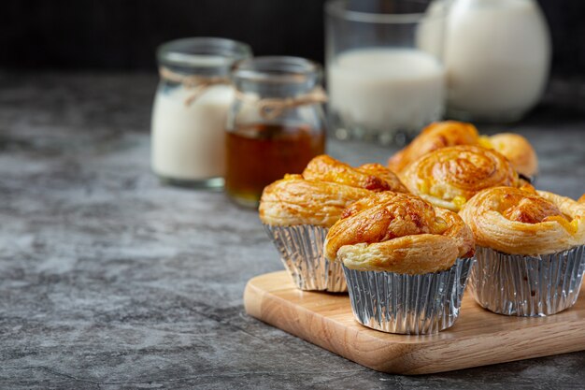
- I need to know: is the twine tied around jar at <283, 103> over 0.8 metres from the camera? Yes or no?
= yes
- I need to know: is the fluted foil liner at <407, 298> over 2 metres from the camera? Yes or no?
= no
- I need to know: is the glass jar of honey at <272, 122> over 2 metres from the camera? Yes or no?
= no
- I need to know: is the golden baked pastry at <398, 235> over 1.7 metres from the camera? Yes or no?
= no
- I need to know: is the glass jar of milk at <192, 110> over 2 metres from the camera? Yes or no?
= no
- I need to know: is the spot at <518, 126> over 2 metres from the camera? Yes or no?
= no
